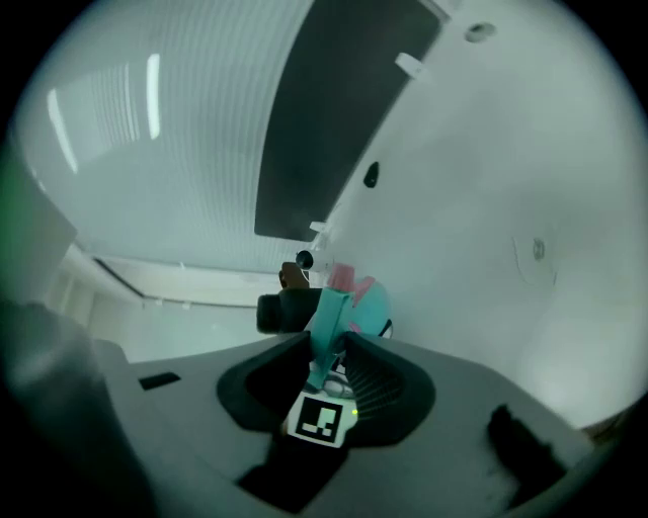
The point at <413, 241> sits 233 mm from the camera.
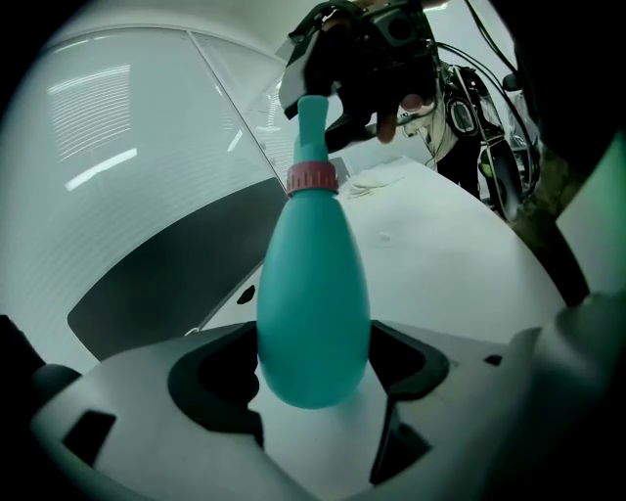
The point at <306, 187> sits 69 mm from the camera.
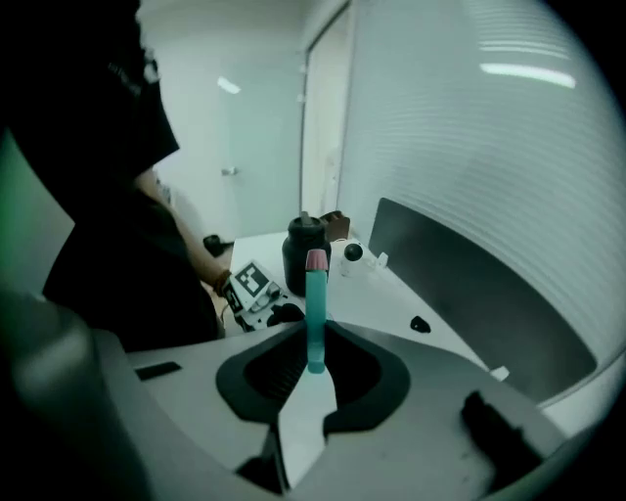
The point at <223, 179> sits 1330 mm from the camera.
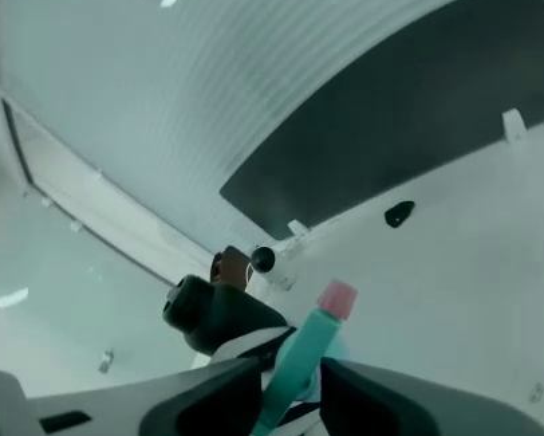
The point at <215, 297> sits 299 mm from the camera.
